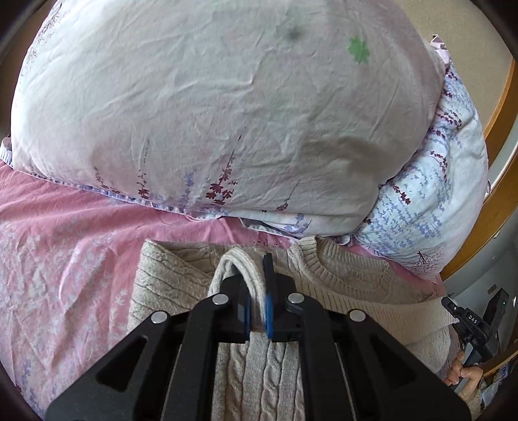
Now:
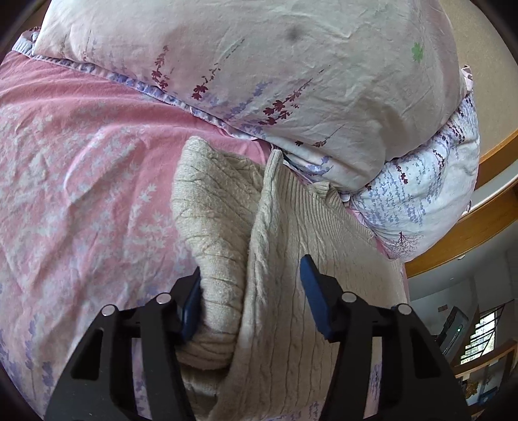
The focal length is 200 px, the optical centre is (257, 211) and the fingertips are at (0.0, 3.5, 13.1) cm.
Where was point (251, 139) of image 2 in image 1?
[216, 218]
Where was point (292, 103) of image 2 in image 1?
[228, 181]
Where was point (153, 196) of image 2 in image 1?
[126, 299]
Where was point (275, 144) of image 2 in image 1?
[241, 216]
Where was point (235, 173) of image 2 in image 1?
[188, 270]
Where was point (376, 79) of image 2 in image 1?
[312, 114]
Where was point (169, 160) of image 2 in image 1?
[135, 262]
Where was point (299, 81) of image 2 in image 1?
[222, 158]
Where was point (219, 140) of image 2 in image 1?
[182, 230]
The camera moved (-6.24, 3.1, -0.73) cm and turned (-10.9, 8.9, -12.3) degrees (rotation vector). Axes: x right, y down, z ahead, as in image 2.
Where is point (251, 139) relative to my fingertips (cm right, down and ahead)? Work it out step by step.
Same point in image 1: (216, 218)
Lens distortion: small
Without the rotation = (216, 218) rotated by (10.9, -8.9, 12.3) degrees = (185, 166)
Disparity in x = 185 - 251 = -66 px
Pixels from centre = 185 - 257 = -72 px
Depth = (focal length * move right - pixels from centre * move ahead) / disparity = (200 * (-6.24) - (-72) * (-0.73)) / (-66) = (-1248 - 52.56) / (-66) = -1300.56 / (-66) = 19.7 cm
Right of the camera: about -0.7 cm
Down from the camera: about -7.5 cm
From the fingertips = (right, down, depth) - fingertips = (-0.7, -7.5, 19.7) - (0.0, 3.5, 13.1) = (-0.7, -11.0, 6.6) cm
Would closing now pinch that exact spot? no
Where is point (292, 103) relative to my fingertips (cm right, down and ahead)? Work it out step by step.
Same point in image 1: (228, 181)
Lens distortion: large, but it has little effect on this depth
Without the rotation = (228, 181) rotated by (10.9, -8.9, 12.3) degrees = (205, 129)
Disparity in x = 205 - 292 = -87 px
Pixels from centre = 205 - 257 = -52 px
Depth = (focal length * move right - pixels from centre * move ahead) / disparity = (200 * (-6.24) - (-52) * (-0.73)) / (-87) = (-1248 - 37.96) / (-87) = -1285.96 / (-87) = 14.8 cm
Right of the camera: about 2.9 cm
Down from the camera: about -9.1 cm
From the fingertips = (right, down, depth) - fingertips = (2.9, -9.1, 14.8) - (0.0, 3.5, 13.1) = (2.9, -12.6, 1.7) cm
Would closing now pinch that exact spot? no
